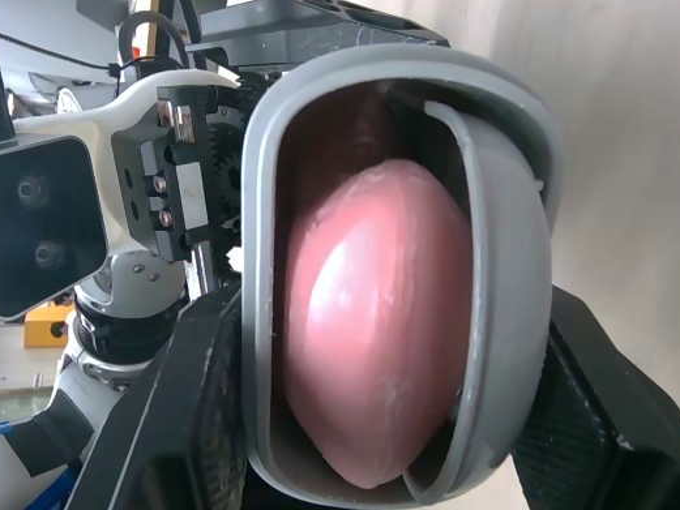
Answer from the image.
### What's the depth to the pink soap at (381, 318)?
0.058m

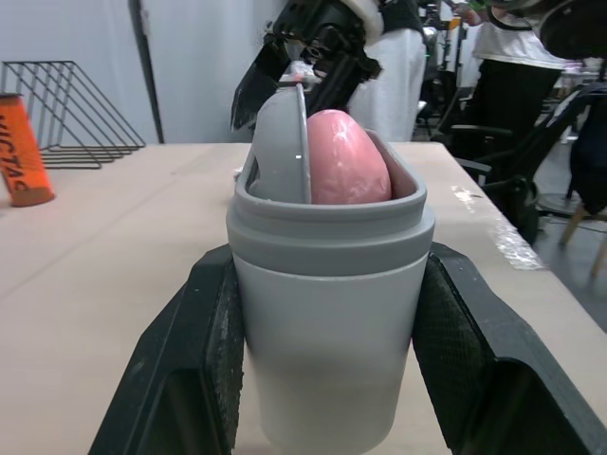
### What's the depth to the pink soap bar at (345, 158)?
0.076m

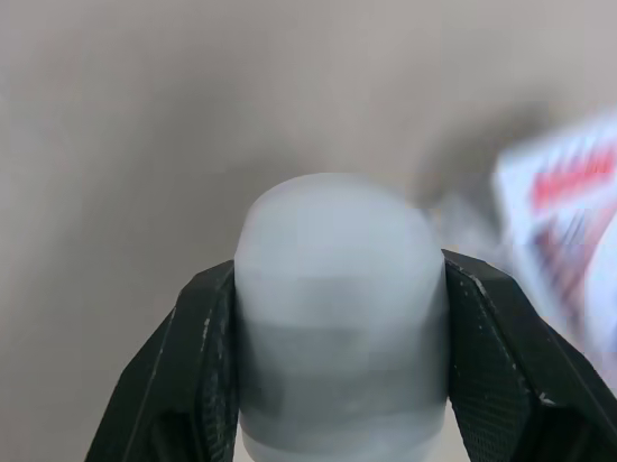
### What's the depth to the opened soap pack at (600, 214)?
0.118m

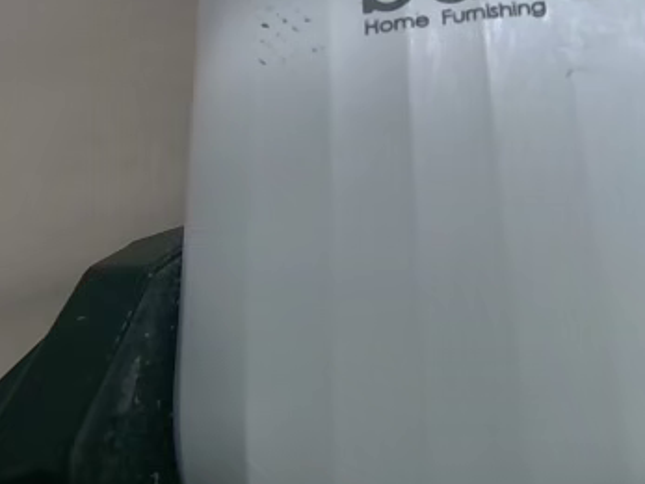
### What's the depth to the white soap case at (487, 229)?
0.063m

